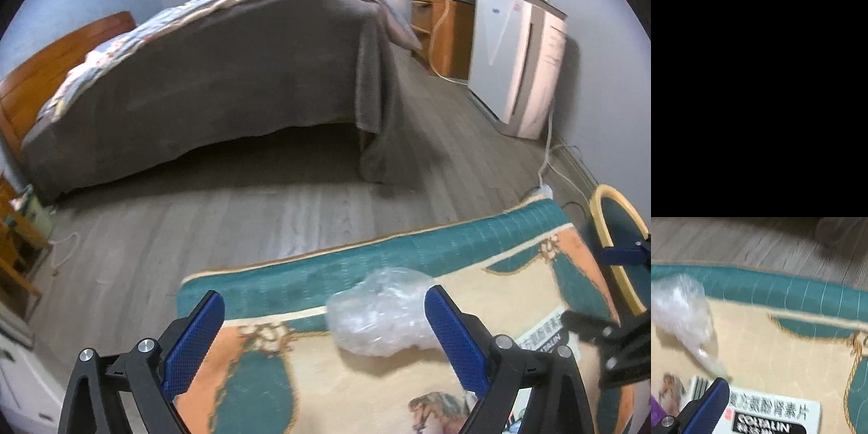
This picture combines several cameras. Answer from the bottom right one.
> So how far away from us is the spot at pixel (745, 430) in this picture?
Roughly 15.1cm
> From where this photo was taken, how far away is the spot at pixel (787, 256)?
Roughly 55.0cm
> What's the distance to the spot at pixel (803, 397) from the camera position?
Roughly 16.9cm
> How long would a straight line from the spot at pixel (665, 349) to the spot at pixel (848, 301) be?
Roughly 22.2cm
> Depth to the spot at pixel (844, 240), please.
Roughly 54.4cm
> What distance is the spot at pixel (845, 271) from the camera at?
Roughly 49.3cm
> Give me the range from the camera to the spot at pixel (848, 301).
Roughly 18.7cm
